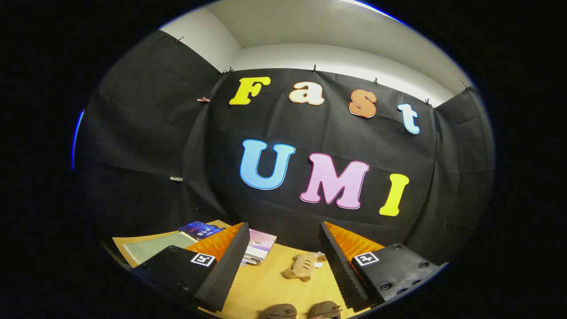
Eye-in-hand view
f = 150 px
nearest pick (the small tan plush toy at x=303, y=267, pixel x=168, y=164) ... the small tan plush toy at x=303, y=267
the dark blue book at x=200, y=229 distance from lens ... 57 cm
depth to pixel x=216, y=122 ... 102 cm
pixel x=247, y=79 distance from viewpoint ... 106 cm
distance from the dark blue book at x=200, y=229 to the small tan plush toy at x=303, y=267 ... 53 cm
distance from camera to pixel x=339, y=269 ... 7 cm
closer: pixel x=316, y=169 or pixel x=253, y=84 ... pixel x=316, y=169
